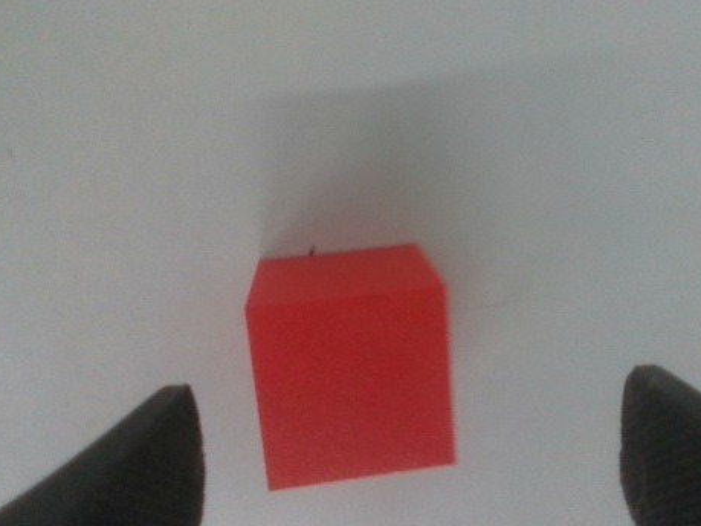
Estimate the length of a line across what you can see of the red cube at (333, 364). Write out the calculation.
Real size ≈ 4.6 cm
Edges: (255, 375), (447, 350)
Size in pixels = √((447 - 255)² + (375 - 350)²) = 194 px
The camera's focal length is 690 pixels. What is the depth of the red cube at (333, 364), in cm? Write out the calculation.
Depth = focal length · real size / size in pixels = 690 · 4.6 / 194 = 16.4 cm
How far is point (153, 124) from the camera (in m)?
0.20
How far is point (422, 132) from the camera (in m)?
0.21
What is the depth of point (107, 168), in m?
0.20
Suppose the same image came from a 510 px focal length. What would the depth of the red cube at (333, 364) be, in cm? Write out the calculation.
Depth = focal length · real size / size in pixels = 510 · 4.6 / 194 = 12.1 cm
